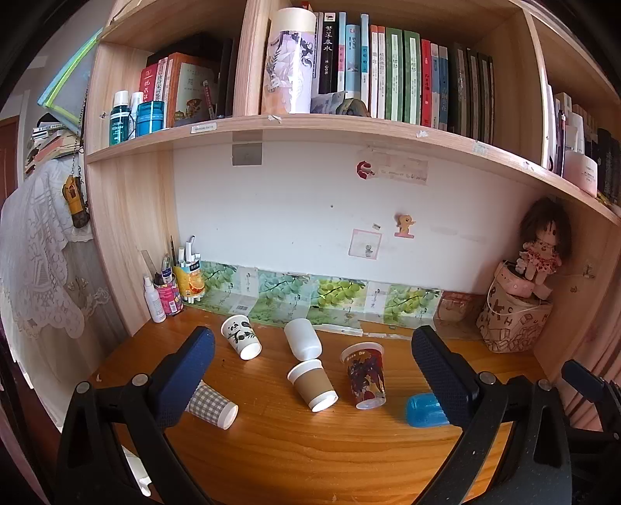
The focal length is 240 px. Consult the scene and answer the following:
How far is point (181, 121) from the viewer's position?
40.9cm

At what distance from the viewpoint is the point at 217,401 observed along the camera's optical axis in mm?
324

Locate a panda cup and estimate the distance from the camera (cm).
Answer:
[241,336], 47.7 cm

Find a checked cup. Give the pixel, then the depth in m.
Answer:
[212, 406], 0.313 m

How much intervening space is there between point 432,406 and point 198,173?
77.1cm

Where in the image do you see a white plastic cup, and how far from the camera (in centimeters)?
[302,339], 49.0 centimeters

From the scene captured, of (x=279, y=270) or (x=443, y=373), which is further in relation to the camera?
(x=279, y=270)

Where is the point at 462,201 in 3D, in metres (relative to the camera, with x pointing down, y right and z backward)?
(-0.143, 0.371, -0.491)

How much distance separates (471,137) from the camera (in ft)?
0.99

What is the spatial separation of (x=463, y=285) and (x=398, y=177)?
0.36 m

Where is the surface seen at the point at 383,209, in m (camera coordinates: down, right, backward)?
(-0.119, 0.171, -0.541)

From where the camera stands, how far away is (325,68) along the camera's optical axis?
29.7cm

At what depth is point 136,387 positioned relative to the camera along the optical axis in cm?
5.8

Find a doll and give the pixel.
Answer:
(540, 256)

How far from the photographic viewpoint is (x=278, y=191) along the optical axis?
22.39 inches

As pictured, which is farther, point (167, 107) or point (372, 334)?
point (372, 334)

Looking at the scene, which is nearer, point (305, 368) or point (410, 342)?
point (305, 368)

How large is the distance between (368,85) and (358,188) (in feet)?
0.84

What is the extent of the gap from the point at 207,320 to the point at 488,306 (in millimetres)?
786

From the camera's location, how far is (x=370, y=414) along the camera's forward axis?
0.37 meters

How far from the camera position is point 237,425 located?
0.34 meters

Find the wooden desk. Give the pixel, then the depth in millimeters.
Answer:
(311, 447), 308 millimeters

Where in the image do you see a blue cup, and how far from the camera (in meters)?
(425, 410), 0.323 meters
